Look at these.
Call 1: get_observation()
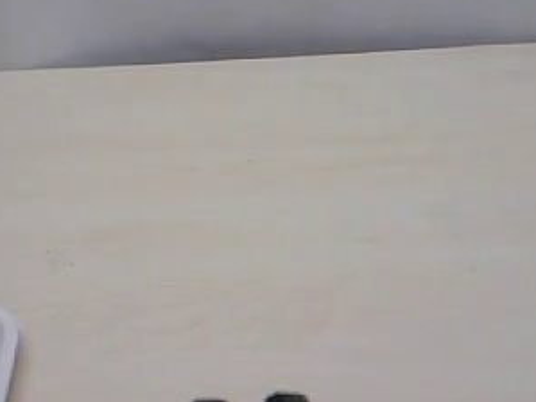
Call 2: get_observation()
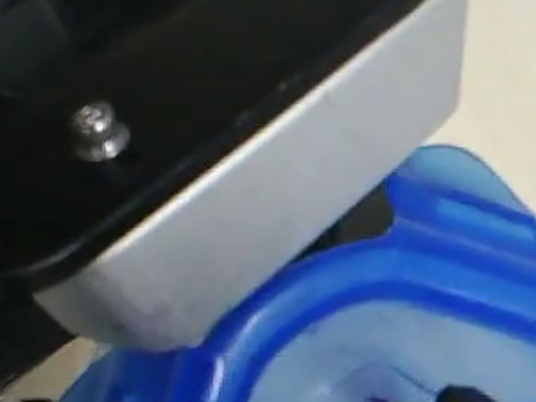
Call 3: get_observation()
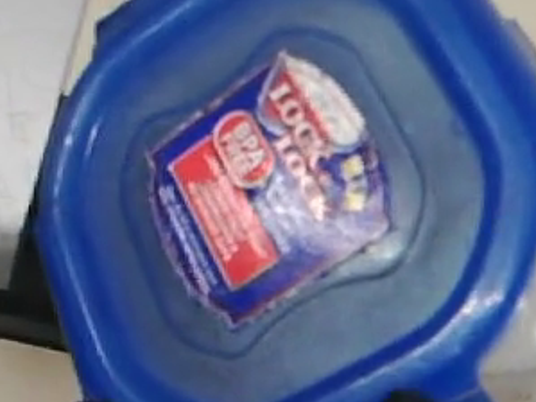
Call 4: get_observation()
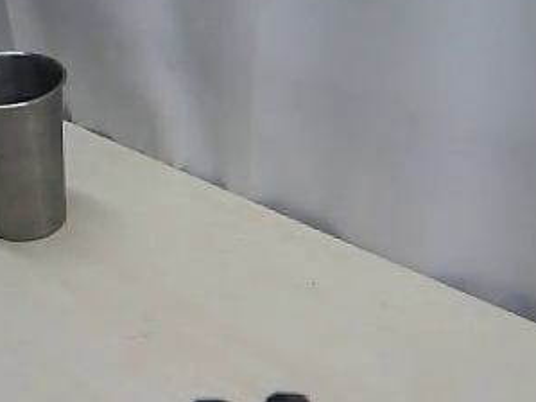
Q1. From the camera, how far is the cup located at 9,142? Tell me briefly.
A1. It's 621 millimetres away.

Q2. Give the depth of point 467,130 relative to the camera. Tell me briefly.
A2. Looks like 597 millimetres.

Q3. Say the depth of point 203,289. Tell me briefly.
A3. Approximately 637 millimetres.

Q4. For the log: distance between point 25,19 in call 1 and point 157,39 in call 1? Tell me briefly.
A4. The distance is about 103 millimetres.

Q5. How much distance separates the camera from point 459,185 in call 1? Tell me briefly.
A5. Roughly 522 millimetres from the viewpoint.

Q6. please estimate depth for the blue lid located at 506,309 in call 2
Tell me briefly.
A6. The blue lid located at 506,309 in call 2 sits about 124 millimetres away.

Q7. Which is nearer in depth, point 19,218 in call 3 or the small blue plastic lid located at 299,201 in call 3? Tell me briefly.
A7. The small blue plastic lid located at 299,201 in call 3 is closest.

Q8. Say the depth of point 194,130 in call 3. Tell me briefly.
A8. I'd estimate 140 millimetres.

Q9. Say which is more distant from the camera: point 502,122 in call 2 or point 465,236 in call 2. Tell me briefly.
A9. Point 502,122 in call 2 is farther.

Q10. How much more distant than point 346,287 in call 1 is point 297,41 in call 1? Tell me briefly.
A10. Estimated 274 millimetres.

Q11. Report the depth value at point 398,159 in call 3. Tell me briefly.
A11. That's 128 millimetres.

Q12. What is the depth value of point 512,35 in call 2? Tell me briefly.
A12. That's 343 millimetres.

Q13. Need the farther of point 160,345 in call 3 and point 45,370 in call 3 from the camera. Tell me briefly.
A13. Point 45,370 in call 3 is the farther one.

